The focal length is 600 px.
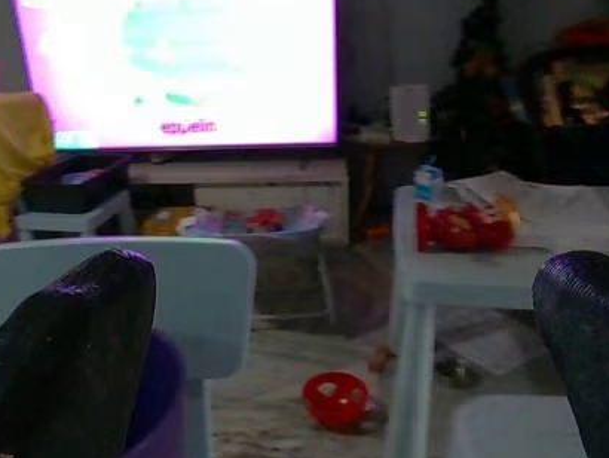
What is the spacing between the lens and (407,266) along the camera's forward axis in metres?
1.040

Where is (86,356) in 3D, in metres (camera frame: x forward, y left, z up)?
(0.072, 0.026, -0.015)

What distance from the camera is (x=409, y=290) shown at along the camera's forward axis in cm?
100.5

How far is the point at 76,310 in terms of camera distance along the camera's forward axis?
7.3 centimetres

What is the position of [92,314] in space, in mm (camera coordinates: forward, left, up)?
(76, 27, -11)

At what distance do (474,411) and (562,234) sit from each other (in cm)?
93.2

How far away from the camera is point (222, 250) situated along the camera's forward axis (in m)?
0.758

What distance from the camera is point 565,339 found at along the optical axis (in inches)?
3.68

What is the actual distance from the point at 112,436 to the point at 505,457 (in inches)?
8.89

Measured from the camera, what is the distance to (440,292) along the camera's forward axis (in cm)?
98.6

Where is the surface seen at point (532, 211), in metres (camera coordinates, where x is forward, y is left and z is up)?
(1.222, -0.456, 0.035)

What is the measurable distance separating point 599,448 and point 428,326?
96.7 cm

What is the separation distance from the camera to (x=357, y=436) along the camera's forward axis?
1286 millimetres

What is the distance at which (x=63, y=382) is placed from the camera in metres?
0.066

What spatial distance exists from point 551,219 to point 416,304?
14.74 inches

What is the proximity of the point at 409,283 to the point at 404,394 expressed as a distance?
21.9 cm

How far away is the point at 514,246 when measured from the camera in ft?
3.567
